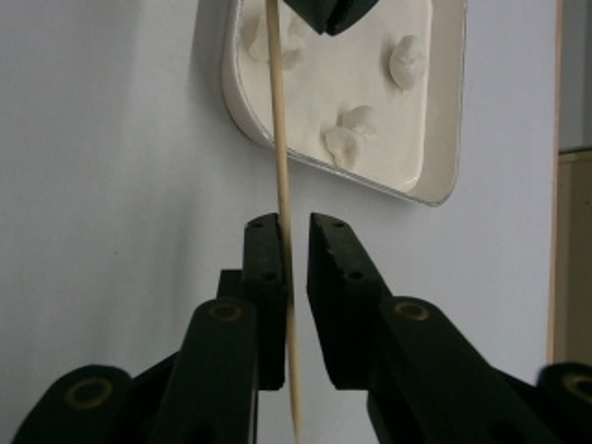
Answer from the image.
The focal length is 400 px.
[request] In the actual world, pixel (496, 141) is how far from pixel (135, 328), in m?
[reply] 0.293 meters.
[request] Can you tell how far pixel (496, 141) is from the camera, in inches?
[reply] 12.3 inches.
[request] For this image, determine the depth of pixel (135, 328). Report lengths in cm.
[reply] 11.8 centimeters.
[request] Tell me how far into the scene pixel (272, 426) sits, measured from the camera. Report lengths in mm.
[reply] 155 millimeters.
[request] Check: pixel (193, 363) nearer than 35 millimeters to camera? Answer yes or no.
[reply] No.
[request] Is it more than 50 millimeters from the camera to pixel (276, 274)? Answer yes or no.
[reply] Yes.
